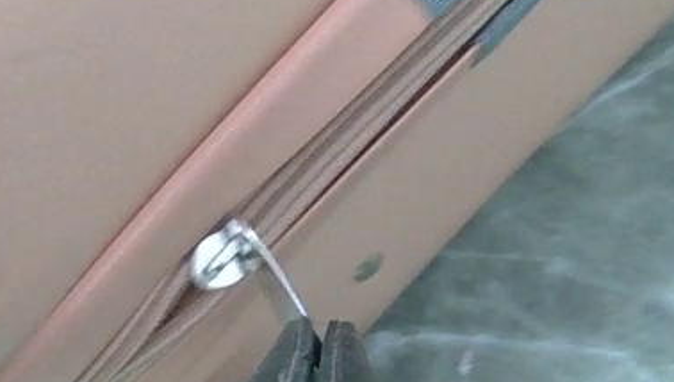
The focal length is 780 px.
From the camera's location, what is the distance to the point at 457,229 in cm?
24.8

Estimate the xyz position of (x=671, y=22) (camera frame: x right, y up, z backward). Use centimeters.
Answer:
(11.8, 5.9, -27.4)

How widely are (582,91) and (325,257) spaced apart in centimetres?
10.6

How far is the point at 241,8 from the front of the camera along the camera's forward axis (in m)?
0.14

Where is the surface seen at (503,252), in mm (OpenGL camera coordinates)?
(57, -21, -262)

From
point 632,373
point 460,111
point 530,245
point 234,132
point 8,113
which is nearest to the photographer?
point 8,113

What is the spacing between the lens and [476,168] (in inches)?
8.87

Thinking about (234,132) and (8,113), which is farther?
(234,132)

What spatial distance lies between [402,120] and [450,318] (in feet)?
0.35

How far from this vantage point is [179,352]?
0.18 metres

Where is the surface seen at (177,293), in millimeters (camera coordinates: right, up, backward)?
(-33, -22, -161)

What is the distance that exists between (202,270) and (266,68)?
0.04 m

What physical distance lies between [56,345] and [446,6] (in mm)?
101

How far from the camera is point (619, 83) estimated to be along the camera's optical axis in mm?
271

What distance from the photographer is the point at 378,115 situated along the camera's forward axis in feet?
0.56

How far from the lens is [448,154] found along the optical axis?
20.5 centimetres

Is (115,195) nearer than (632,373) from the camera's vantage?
Yes

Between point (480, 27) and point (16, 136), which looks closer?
point (16, 136)

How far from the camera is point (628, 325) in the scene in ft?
0.77

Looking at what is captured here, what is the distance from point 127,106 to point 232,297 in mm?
59

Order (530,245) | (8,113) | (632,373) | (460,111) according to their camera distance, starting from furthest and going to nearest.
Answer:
(530,245)
(632,373)
(460,111)
(8,113)

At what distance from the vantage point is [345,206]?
0.600 ft

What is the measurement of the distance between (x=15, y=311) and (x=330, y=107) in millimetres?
72
